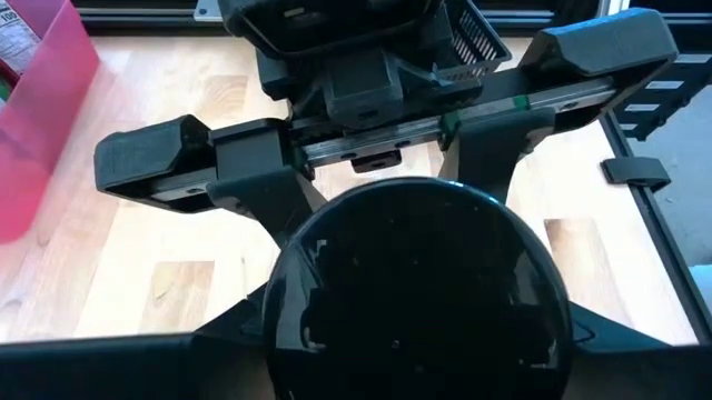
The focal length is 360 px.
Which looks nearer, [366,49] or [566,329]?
[566,329]

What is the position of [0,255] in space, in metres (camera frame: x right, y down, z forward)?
(-0.293, 0.042, 0.292)

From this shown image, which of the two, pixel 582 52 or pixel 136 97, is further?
pixel 136 97

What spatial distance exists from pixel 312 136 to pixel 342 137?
0.034 feet

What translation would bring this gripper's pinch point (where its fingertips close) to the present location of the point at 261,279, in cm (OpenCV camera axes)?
(-8.7, 4.1, 17.5)

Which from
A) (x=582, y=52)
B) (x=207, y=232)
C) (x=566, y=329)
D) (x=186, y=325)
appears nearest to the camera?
(x=566, y=329)

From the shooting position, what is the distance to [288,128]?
4.73 inches

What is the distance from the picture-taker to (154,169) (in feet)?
0.344

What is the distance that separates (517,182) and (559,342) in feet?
0.978

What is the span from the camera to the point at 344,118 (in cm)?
10.9

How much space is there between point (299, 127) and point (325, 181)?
0.694 feet

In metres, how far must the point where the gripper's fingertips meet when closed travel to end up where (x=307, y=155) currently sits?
0.048

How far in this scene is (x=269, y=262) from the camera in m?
0.292

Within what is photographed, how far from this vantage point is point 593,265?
0.294 metres

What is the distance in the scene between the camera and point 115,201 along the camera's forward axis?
1.040 ft

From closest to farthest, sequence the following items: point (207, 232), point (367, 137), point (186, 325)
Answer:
1. point (367, 137)
2. point (186, 325)
3. point (207, 232)

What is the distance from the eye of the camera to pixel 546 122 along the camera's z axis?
0.103m

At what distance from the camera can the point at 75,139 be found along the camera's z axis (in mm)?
349

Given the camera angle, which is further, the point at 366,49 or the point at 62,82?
the point at 62,82

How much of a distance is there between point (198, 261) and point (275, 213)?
20.6cm

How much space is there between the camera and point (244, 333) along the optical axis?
0.061 metres

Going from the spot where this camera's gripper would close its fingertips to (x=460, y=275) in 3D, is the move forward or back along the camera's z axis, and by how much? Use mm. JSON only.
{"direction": "back", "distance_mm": 50}

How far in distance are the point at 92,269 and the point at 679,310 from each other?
18.24 inches

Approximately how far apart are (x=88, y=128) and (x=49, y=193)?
77 millimetres

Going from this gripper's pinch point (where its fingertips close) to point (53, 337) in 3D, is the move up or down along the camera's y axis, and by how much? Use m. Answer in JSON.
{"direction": "down", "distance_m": 0.079}

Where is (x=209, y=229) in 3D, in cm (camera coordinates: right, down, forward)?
(-12.7, 2.2, 30.6)

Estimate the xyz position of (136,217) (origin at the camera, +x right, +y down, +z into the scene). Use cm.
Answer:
(-19.3, 1.2, 31.0)
